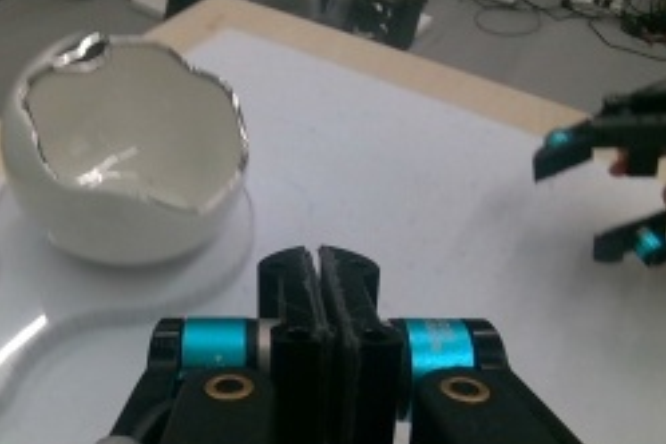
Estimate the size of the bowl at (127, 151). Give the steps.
Physical size ≈ 12.6 cm
Opposite edges: (1, 134), (245, 167)
Apparent size = √((245 - 1)² + (167 - 134)²) = 246 px
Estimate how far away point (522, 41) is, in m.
2.145
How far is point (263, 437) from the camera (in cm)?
6.6
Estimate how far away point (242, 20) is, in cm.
65.0
